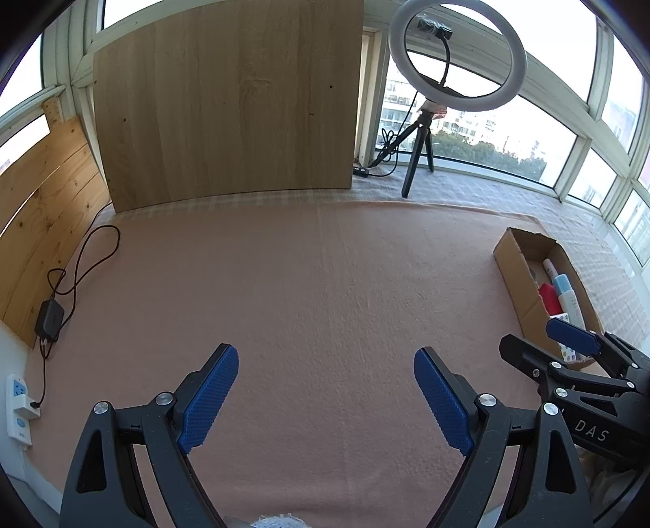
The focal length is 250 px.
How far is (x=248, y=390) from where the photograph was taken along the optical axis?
0.25 m

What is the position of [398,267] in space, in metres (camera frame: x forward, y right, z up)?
(0.373, 0.112, 0.011)

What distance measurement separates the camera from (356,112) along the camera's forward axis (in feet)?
1.35

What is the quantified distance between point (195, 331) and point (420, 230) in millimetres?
405

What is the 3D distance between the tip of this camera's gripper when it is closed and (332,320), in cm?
18.1

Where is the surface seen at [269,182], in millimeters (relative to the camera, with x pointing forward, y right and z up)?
(483, -116, 190)

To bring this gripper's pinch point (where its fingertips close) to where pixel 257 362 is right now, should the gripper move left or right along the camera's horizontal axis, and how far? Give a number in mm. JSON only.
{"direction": "left", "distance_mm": 78}

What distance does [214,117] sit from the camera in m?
0.37

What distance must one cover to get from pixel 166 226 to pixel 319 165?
33.0cm

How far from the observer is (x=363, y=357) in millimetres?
280

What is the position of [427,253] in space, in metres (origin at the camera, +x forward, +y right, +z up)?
(0.398, 0.171, 0.035)

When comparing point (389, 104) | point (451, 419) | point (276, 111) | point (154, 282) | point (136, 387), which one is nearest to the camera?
point (451, 419)

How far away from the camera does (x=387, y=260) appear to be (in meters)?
0.38

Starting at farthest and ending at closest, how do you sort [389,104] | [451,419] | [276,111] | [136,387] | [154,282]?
[389,104] > [276,111] > [154,282] > [136,387] > [451,419]

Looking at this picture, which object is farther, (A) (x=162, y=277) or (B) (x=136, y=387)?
(A) (x=162, y=277)

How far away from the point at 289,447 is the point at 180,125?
55.5 cm

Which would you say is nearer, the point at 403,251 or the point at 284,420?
the point at 284,420

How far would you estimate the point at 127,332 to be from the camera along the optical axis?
0.882 feet

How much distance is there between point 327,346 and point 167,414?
0.24 metres

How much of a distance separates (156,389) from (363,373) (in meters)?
0.25

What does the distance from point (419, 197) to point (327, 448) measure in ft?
1.66

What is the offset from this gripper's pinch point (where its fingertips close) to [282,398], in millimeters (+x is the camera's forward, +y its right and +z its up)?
(114, -47, -100)

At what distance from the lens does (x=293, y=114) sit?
39.8 cm

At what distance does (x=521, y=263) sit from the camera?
12.53 inches

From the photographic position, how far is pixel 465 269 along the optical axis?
380mm

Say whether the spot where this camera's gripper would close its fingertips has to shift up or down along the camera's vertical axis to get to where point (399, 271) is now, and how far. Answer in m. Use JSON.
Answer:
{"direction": "up", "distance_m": 0.039}
